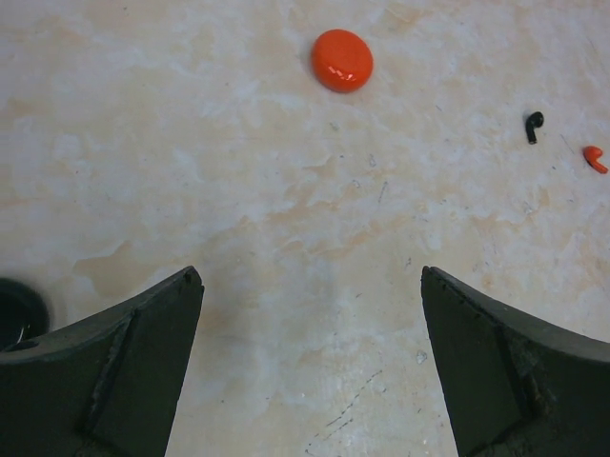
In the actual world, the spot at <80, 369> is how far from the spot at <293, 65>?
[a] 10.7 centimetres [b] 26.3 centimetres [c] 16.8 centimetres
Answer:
b
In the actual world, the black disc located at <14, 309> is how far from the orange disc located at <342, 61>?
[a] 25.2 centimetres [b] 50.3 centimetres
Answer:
a
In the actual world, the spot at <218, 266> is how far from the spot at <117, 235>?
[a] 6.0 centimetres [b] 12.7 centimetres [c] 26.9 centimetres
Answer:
a
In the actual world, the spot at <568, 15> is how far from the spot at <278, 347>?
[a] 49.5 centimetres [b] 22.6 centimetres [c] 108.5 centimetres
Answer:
a
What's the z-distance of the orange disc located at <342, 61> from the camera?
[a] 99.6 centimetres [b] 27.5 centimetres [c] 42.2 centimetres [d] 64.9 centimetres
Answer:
b
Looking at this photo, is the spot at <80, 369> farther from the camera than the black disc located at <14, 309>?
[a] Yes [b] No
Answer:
b
